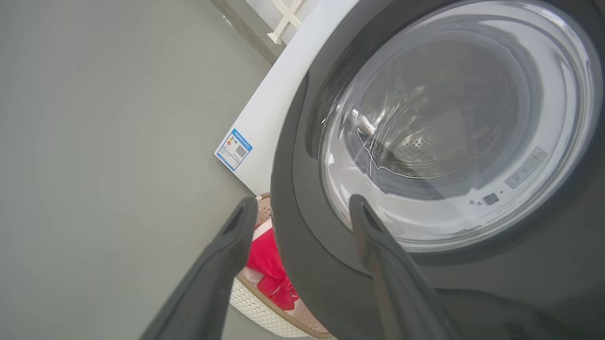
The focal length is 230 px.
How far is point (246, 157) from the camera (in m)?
0.57
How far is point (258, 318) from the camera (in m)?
0.46
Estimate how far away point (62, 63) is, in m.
0.43
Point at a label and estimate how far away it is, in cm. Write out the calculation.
Pixel: (234, 149)
Opposite edges: (223, 142), (244, 158)
Apparent size = sqrt((244 - 223)**2 + (158 - 142)**2) = 26 px
Physical size ~ 6.9 cm
Depth = focal length * physical size / apparent size = 230 * 6.9 / 26 = 61.0 cm
